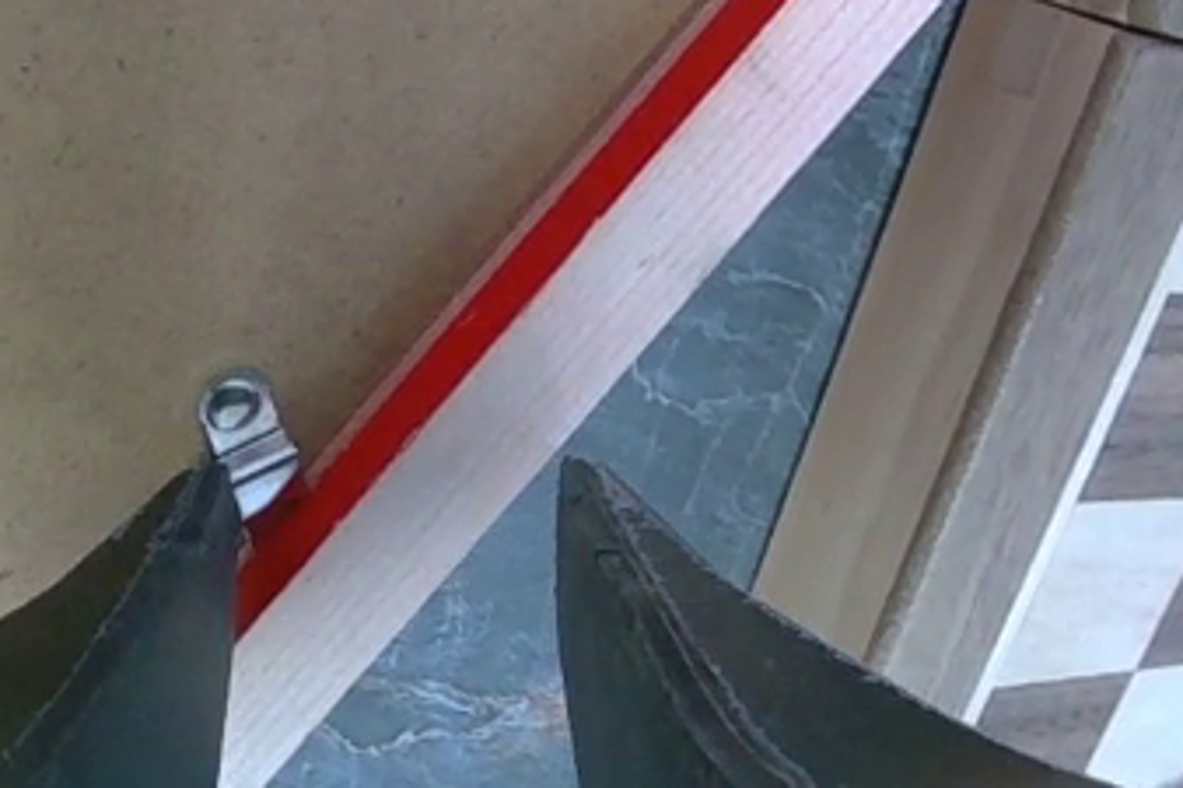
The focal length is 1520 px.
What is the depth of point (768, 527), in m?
0.21
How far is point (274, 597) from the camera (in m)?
0.15
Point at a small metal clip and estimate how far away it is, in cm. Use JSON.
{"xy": [246, 422], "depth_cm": 15.4}
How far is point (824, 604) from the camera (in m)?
0.20
